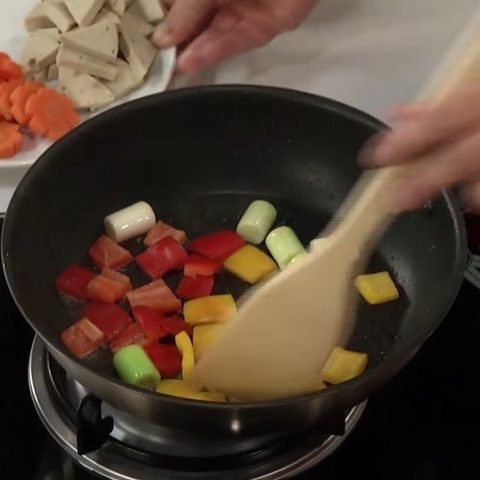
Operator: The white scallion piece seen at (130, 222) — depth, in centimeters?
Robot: It's roughly 70.9 centimeters from the lens.
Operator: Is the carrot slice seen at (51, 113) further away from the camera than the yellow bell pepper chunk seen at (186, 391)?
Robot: yes
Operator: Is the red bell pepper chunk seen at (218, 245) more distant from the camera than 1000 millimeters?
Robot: no
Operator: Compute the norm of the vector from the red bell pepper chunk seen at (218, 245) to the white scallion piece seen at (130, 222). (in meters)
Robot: 0.057 meters
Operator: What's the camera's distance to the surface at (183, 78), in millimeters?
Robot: Around 771 millimeters.
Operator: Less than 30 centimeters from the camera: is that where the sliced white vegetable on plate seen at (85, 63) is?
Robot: no
